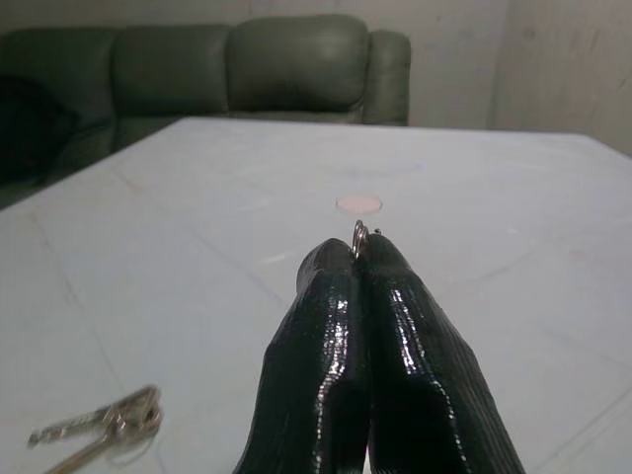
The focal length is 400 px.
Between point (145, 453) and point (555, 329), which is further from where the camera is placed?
point (555, 329)

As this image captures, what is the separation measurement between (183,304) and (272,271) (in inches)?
2.74

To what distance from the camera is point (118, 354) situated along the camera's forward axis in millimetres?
229

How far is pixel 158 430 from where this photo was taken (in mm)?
187

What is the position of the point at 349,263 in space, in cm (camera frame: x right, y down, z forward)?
(0.7, 0.6, 8.3)

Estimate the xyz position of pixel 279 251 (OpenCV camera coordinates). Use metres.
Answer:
(-0.029, 0.016, 0.333)

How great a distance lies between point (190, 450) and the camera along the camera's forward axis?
0.584ft

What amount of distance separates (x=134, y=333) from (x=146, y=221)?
0.163 m

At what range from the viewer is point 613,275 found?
0.304m

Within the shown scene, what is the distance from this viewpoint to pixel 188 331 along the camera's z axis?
246mm

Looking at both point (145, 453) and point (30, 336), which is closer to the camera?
point (145, 453)

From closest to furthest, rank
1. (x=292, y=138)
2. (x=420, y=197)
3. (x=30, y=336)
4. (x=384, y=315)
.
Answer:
(x=384, y=315)
(x=30, y=336)
(x=420, y=197)
(x=292, y=138)

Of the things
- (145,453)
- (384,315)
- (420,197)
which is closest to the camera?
(384,315)

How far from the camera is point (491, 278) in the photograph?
0.979 feet

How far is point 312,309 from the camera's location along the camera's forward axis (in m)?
0.066

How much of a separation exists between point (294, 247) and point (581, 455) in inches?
8.93

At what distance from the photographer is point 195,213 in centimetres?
39.9

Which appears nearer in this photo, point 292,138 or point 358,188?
point 358,188

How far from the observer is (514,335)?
245 millimetres

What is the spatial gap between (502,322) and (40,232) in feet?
1.280

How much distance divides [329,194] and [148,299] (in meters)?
0.232

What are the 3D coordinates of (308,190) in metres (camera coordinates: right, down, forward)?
(-0.008, -0.048, 0.458)

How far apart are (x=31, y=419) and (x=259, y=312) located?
0.417ft
